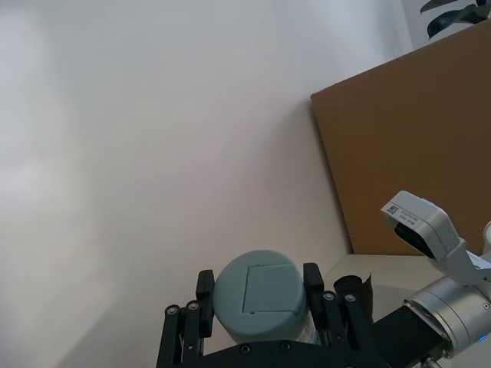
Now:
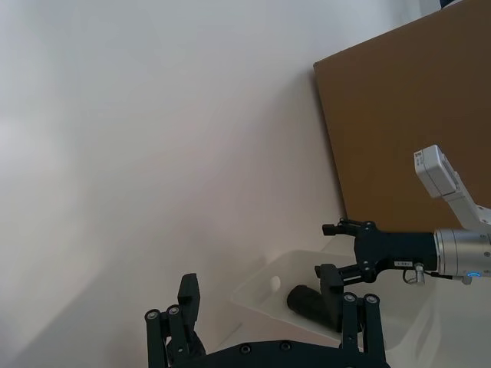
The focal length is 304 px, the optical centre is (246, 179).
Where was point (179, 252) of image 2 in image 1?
[185, 282]
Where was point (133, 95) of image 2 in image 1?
[141, 132]
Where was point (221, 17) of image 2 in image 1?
[223, 56]
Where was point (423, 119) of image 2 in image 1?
[418, 146]
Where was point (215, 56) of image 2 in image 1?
[217, 92]
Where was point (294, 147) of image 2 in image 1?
[294, 175]
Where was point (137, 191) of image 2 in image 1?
[145, 223]
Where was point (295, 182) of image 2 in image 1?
[297, 208]
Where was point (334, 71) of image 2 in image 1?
[331, 102]
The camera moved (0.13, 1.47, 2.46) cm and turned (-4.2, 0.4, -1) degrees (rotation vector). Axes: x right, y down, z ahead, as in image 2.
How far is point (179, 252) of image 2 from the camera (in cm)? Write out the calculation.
In image 1: (185, 282)
Lens distortion: small
Without the rotation = (185, 282) rotated by (4.2, -0.4, 1) degrees = (183, 257)
Disparity in y = 257 - 252 = 5 px, too small to triangulate
Depth by eye: about 54.5 cm
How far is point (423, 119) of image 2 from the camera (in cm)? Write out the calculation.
In image 1: (418, 146)
Lens distortion: small
Without the rotation = (418, 146) rotated by (4.2, -0.4, 1) degrees = (418, 126)
Disparity in y = 126 - 119 = 7 px, too small to triangulate
Depth by eye: about 69.3 cm
